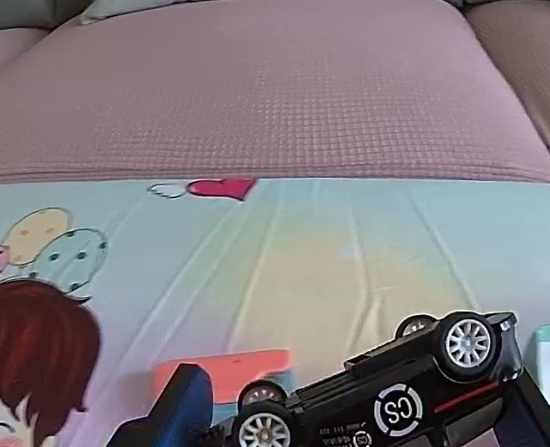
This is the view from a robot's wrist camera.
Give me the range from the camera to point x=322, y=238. Around 32.3 cm
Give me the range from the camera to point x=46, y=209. Around 37.9 cm
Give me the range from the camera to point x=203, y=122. Around 46.5 cm
